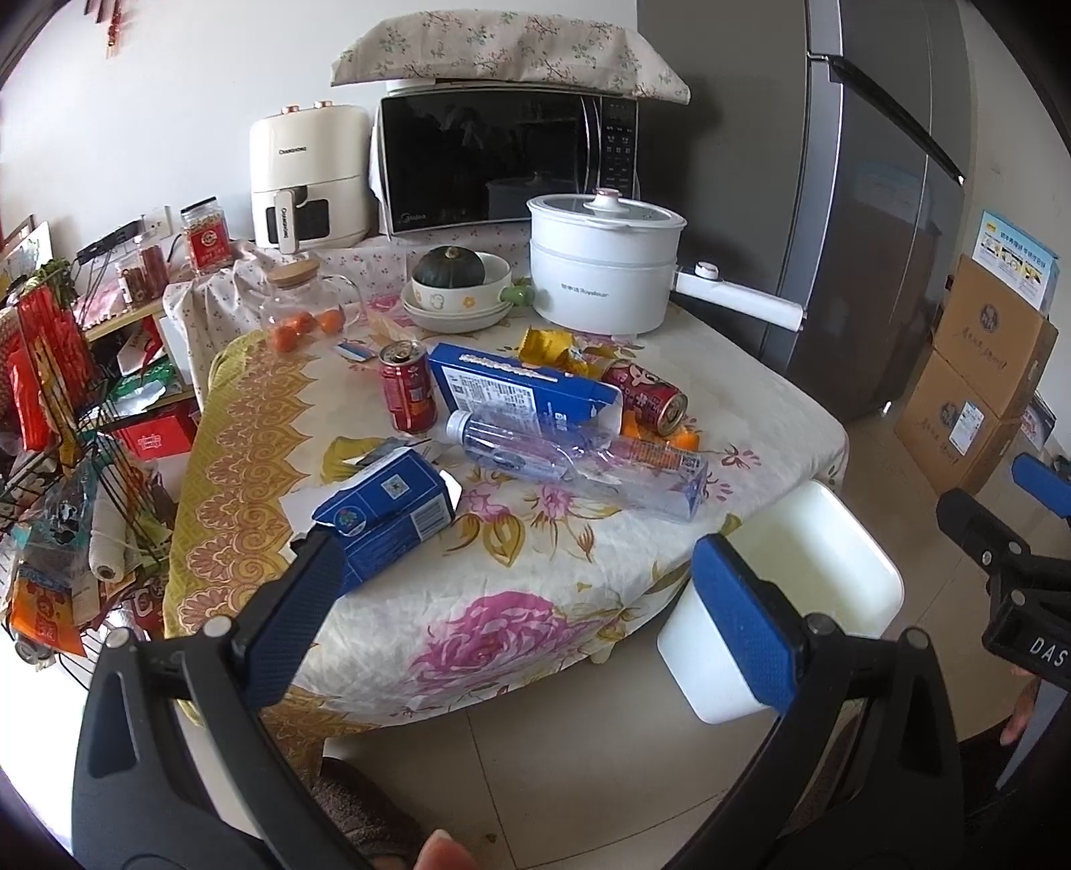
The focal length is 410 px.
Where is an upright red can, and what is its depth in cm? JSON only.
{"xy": [405, 393], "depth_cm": 39.0}
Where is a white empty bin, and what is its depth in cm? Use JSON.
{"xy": [804, 576], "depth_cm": 44.0}
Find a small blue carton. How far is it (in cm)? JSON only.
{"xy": [385, 518], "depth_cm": 27.2}
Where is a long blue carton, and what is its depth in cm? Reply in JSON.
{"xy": [521, 393], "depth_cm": 35.6}
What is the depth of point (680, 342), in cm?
57.9
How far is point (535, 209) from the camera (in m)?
0.511
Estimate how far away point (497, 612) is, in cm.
27.2
